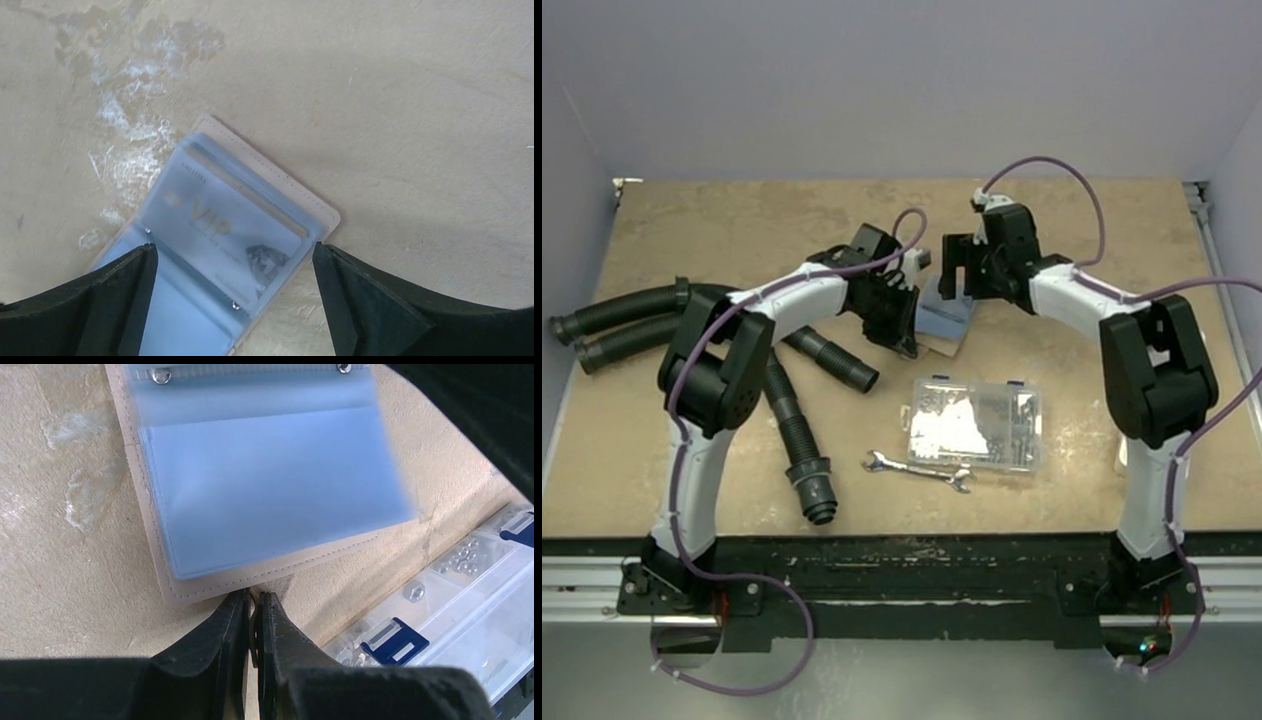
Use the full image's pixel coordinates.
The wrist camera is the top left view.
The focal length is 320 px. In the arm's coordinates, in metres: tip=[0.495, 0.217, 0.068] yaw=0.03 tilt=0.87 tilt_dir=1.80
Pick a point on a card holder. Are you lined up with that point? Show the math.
Card holder: at (305, 211)
Spot straight below the gripper: (255, 250)
Offset right in the picture ≈ 0.031 m
Offset up in the picture ≈ 0.023 m
Picture right, in the arm's axes = (cos(yaw), sin(yaw)) = (cos(0.03), sin(0.03)) = (1.000, 0.030)
Picture up, in the arm's axes = (-sin(yaw), cos(yaw)) = (-0.030, 1.000)
Move = offset right * picture right + offset up * picture up = 0.031 * (1.000, 0.030) + 0.023 * (-0.030, 1.000) = (0.030, 0.024) m
New position = tip + move = (0.495, 0.217) + (0.030, 0.024) = (0.525, 0.241) m
Length of the move = sqrt(0.030^2 + 0.024^2) = 0.038 m
Lined up (within 0.02 m)? 0.038 >= 0.02, so no
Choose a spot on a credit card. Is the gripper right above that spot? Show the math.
Credit card: at (217, 226)
Spot straight below the gripper: (255, 250)
Offset right in the picture ≈ -0.024 m
Offset up in the picture ≈ 0.015 m
Picture right, in the arm's axes = (cos(yaw), sin(yaw)) = (cos(0.03), sin(0.03)) = (1.000, 0.030)
Picture up, in the arm's axes = (-sin(yaw), cos(yaw)) = (-0.030, 1.000)
Move = offset right * picture right + offset up * picture up = -0.024 * (1.000, 0.030) + 0.015 * (-0.030, 1.000) = (-0.024, 0.014) m
New position = tip + move = (0.495, 0.217) + (-0.024, 0.014) = (0.471, 0.231) m
Length of the move = sqrt((-0.024)^2 + 0.014^2) = 0.028 m
Lined up (within 0.02 m)? 0.028 >= 0.02, so no
